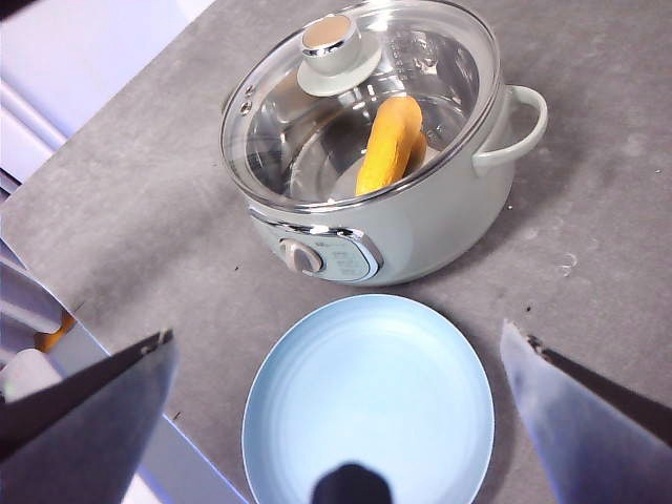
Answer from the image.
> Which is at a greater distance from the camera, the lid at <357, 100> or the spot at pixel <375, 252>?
The lid at <357, 100>
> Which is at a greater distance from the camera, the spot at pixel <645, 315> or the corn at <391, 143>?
The corn at <391, 143>
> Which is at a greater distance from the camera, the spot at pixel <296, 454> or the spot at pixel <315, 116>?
The spot at pixel <315, 116>
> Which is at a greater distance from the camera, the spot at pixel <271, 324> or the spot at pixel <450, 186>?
The spot at pixel <271, 324>
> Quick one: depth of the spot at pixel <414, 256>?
37.9 cm
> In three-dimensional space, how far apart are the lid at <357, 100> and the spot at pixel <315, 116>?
4.7 cm
